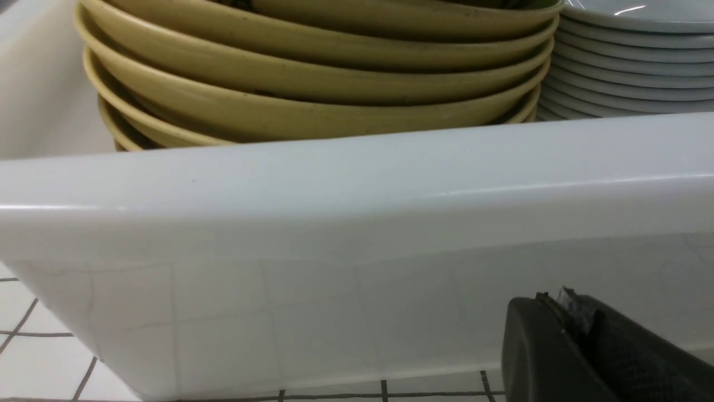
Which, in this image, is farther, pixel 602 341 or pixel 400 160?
pixel 400 160

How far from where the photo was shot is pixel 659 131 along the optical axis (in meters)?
0.156

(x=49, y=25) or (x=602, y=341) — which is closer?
(x=602, y=341)

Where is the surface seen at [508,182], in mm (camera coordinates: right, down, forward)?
(43, -7, 145)

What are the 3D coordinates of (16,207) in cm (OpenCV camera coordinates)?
(-9.7, 0.0, 14.4)

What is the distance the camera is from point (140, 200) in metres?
0.145

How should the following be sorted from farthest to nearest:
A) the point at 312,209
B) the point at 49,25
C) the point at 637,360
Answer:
the point at 49,25 → the point at 312,209 → the point at 637,360

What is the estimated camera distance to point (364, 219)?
14.3 cm

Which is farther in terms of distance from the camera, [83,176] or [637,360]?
[83,176]

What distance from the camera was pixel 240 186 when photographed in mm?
147

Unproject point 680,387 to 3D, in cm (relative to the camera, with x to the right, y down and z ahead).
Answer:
(5.0, 2.8, 7.9)

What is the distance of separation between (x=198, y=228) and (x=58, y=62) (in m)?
0.186

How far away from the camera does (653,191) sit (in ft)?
0.461

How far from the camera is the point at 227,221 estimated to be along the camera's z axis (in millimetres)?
143

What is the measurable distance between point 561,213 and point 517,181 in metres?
0.015

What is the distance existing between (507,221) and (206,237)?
0.087 meters

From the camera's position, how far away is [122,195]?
0.478 feet

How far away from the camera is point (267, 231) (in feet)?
0.477

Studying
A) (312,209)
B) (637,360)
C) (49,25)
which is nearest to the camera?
(637,360)

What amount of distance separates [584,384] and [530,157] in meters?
0.082

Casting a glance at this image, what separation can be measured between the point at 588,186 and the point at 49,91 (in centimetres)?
25.8

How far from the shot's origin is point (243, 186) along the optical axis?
0.147m
